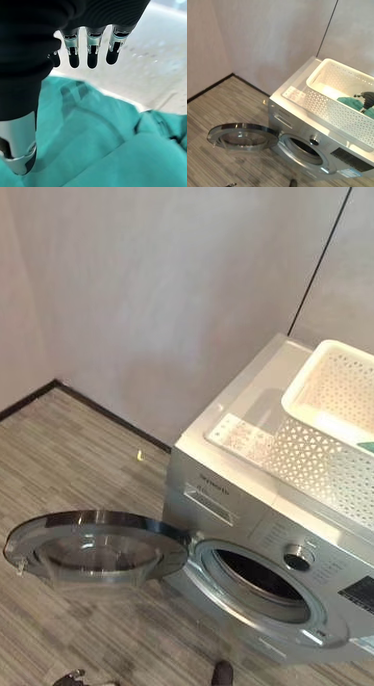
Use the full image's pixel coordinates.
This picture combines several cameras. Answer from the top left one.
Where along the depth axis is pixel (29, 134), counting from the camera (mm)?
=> Approximately 79 millimeters.
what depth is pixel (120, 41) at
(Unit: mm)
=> Approximately 148 millimeters.
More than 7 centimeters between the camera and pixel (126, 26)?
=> Yes.
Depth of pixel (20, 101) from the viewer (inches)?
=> Approximately 2 inches.
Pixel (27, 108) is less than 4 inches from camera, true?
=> Yes.
